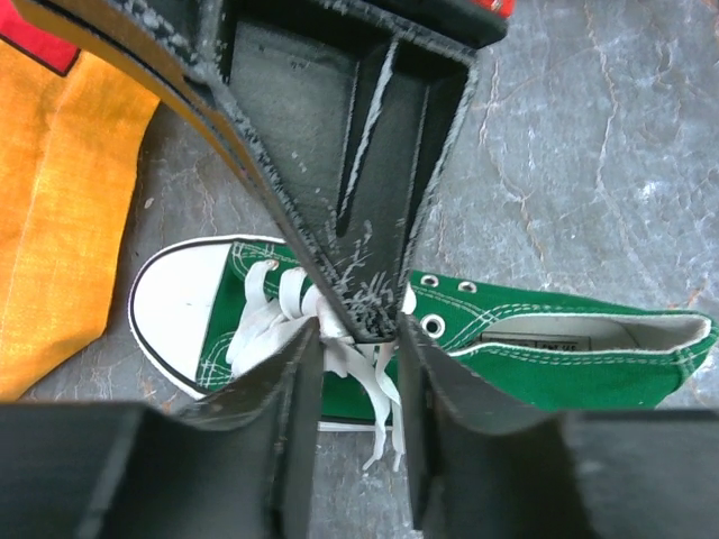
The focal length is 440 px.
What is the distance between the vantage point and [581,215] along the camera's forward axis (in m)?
0.247

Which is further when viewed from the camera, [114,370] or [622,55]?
[622,55]

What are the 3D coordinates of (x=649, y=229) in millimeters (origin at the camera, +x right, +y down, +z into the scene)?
(155, -23, 239)

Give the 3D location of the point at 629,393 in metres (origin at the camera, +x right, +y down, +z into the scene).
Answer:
(0.100, 0.046, 0.165)

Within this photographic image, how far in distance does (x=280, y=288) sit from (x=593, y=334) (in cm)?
13.1

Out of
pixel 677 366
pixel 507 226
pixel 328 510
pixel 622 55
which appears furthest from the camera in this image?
pixel 622 55

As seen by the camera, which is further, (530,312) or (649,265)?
(649,265)

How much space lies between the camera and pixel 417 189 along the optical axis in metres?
0.120

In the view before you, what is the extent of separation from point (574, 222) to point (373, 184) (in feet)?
0.568

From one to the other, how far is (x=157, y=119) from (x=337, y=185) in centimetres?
26.1

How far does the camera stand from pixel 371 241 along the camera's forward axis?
119 mm

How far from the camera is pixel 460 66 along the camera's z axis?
10.7cm

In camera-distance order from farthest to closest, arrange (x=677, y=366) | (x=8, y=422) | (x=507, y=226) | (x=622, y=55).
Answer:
(x=622, y=55)
(x=507, y=226)
(x=677, y=366)
(x=8, y=422)

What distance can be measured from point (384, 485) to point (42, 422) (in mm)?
205

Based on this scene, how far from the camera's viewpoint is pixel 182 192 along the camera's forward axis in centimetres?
28.8

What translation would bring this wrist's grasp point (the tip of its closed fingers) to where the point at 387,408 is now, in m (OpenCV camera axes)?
(0.010, 0.038, 0.033)

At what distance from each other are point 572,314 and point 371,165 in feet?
0.345

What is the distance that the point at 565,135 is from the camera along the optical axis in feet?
0.870

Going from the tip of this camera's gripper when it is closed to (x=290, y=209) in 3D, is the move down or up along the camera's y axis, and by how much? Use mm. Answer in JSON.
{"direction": "up", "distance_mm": 33}

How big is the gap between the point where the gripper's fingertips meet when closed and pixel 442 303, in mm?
43

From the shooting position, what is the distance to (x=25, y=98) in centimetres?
22.6

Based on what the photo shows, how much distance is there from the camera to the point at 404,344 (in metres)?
0.133

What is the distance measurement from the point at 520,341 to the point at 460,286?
0.036 m

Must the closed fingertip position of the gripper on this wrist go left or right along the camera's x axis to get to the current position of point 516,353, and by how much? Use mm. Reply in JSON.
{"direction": "right", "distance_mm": 64}

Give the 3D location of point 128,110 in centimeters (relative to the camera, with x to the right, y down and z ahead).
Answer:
(-14.3, -9.7, 26.3)

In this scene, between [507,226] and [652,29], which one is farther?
[652,29]

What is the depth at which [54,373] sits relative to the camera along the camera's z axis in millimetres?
256
